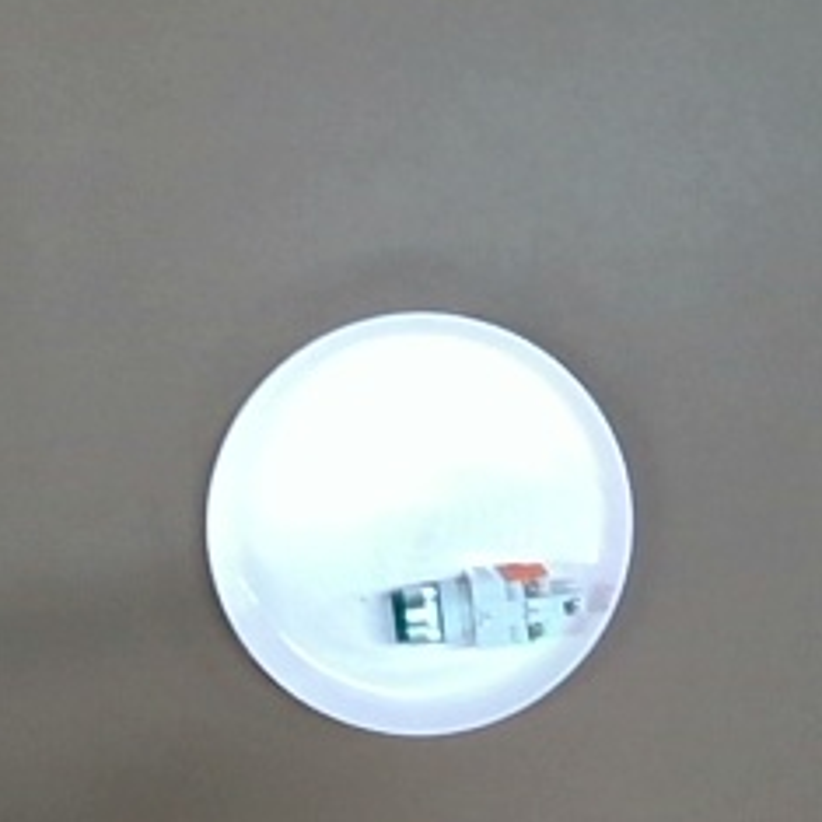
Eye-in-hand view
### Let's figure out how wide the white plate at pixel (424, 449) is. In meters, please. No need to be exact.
0.18 meters

